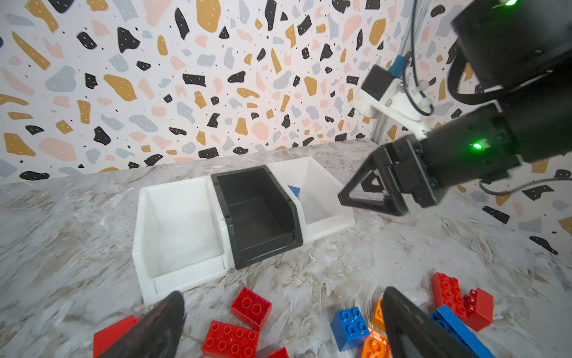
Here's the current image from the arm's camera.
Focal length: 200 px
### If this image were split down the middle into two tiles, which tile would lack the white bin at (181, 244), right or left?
Right.

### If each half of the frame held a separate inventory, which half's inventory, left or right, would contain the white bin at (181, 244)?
Left.

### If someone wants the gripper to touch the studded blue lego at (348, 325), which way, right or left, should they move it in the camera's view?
Right.

